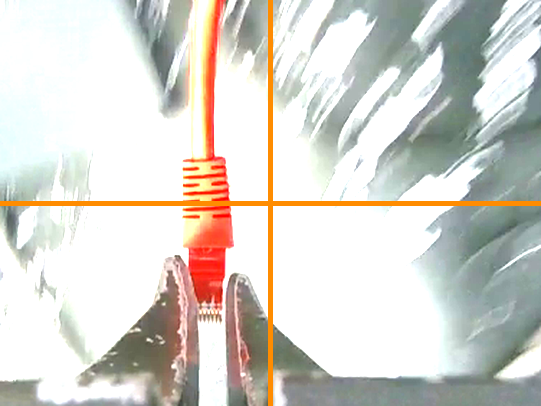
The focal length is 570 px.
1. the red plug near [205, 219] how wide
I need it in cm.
1.2 centimetres
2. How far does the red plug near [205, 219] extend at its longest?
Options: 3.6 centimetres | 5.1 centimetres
3.6 centimetres
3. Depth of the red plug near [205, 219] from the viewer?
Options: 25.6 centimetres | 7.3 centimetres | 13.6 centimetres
13.6 centimetres
